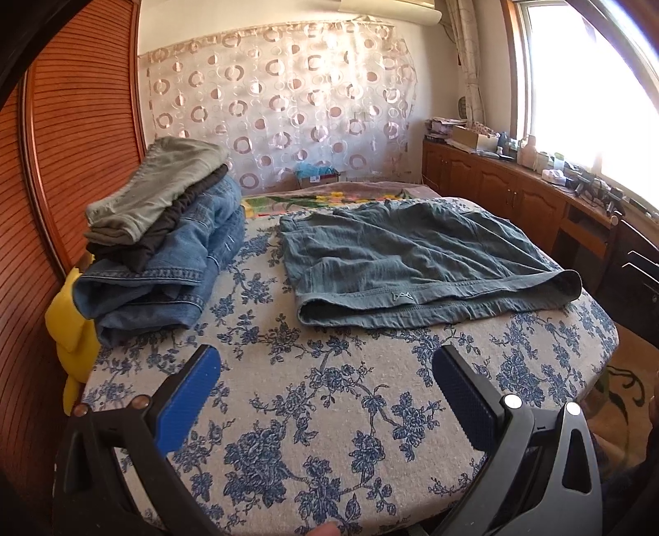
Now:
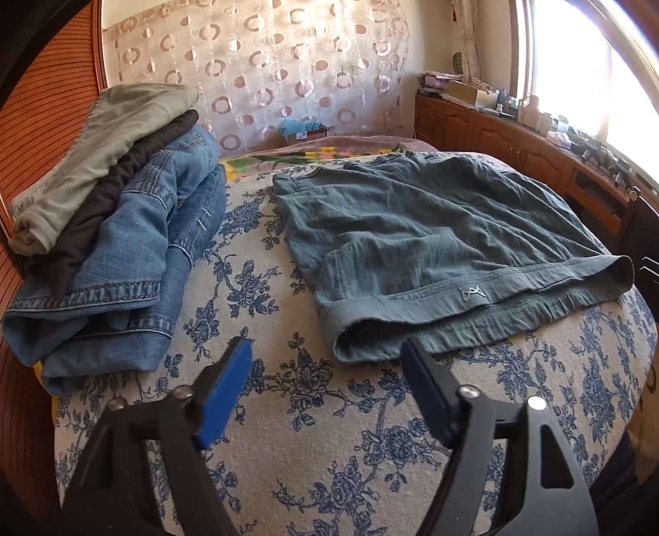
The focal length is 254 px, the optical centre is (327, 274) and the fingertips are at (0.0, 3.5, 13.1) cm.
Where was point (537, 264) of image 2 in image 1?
[470, 280]
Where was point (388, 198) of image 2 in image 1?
[358, 236]
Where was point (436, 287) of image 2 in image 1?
[374, 291]
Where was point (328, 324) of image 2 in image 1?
[297, 304]
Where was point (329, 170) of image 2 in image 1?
[321, 214]
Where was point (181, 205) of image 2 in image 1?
[214, 232]
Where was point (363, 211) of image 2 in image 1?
[339, 244]
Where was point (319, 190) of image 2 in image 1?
[310, 229]
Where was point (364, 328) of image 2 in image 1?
[318, 307]
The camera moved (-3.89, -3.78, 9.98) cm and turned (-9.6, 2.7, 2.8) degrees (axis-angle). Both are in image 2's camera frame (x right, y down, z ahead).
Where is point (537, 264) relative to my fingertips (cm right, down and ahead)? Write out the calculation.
Match in image 1: (470, 280)
Lens distortion: too large to triangulate
Depth ≈ 18.0 cm
Right of the camera ≈ 20.0 cm
Down from the camera ≈ -0.9 cm
From the fingertips = (right, down, depth) − fingertips = (20.0, -0.9, 18.0) − (0.0, 3.5, 13.1) = (20.0, -4.4, 4.9) cm
Would the fingertips close on that exact spot? no
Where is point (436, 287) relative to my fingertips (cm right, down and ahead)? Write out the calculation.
Match in image 1: (374, 291)
Lens distortion: too large to triangulate
Depth ≈ 16.6 cm
Right of the camera ≈ 7.6 cm
Down from the camera ≈ 0.9 cm
From the fingertips = (right, down, depth) − fingertips = (7.6, 0.9, 16.6) − (0.0, 3.5, 13.1) = (7.6, -2.6, 3.5) cm
Would the fingertips close on that exact spot? no
